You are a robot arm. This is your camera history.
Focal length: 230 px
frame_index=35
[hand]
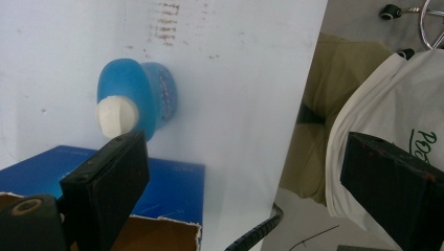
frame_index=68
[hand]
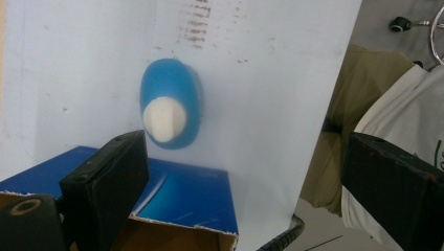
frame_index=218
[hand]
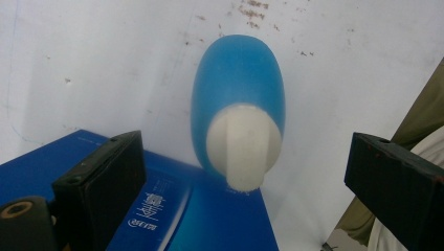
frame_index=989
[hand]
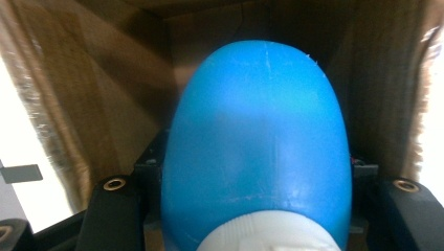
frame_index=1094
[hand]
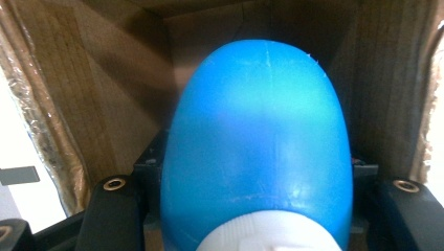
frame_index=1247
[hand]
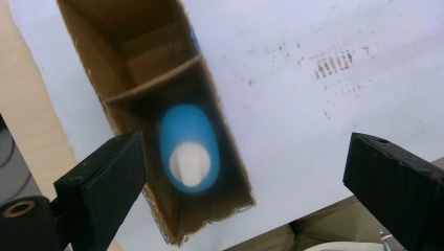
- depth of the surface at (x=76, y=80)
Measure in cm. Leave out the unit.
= 36.3
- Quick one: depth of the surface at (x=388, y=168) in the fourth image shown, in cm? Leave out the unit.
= 7.8
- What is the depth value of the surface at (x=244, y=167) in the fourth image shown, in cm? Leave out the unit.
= 6.4
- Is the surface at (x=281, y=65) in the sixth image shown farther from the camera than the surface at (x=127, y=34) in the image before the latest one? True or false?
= true
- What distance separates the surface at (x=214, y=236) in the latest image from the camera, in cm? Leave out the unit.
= 39.1
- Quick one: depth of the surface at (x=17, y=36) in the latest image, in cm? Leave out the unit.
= 35.0
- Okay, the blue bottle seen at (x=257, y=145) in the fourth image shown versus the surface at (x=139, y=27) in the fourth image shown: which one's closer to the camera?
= blue bottle seen at (x=257, y=145) in the fourth image shown
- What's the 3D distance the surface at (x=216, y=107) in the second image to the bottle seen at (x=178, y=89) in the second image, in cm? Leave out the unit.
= 18.1
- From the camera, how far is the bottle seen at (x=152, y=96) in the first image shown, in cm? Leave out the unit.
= 22.0
